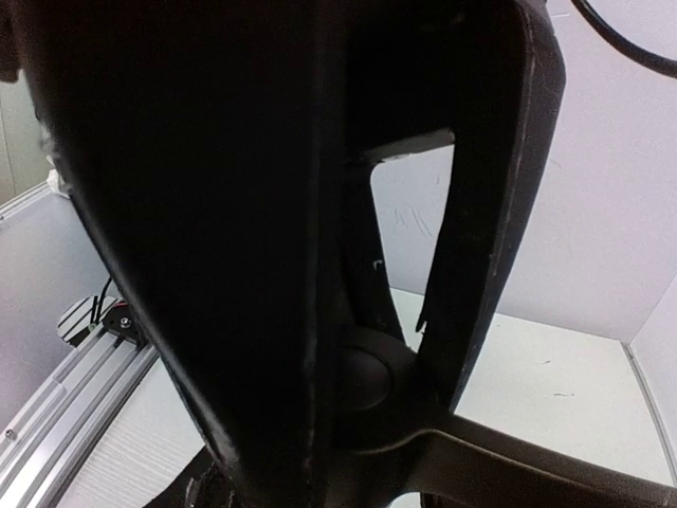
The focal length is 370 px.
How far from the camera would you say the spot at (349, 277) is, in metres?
About 0.079 m.

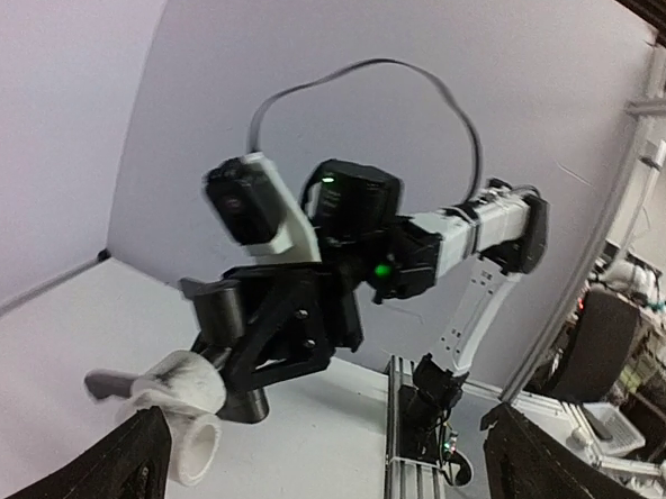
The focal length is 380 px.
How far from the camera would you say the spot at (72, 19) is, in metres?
About 0.461 m.

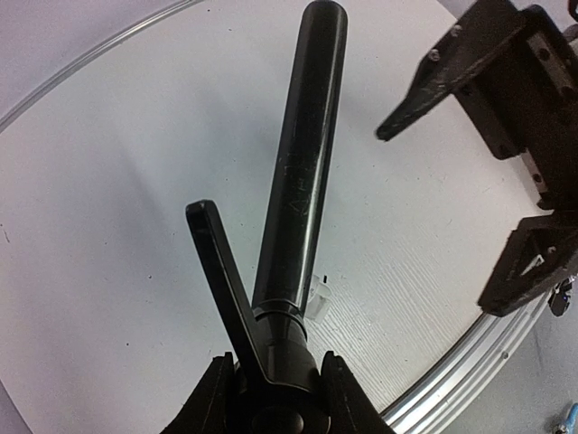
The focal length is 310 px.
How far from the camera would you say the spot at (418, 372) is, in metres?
About 0.358 m.

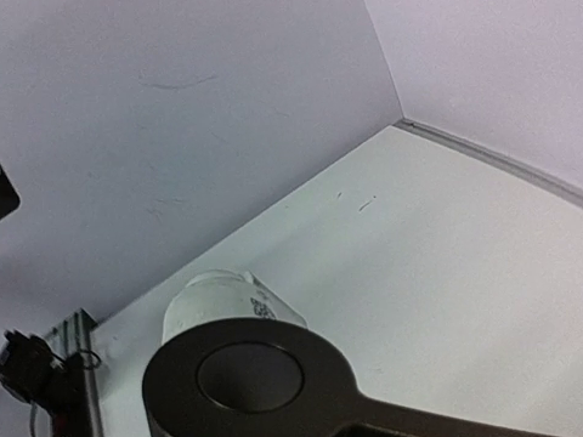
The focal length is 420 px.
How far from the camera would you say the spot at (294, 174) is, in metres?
About 0.783 m.

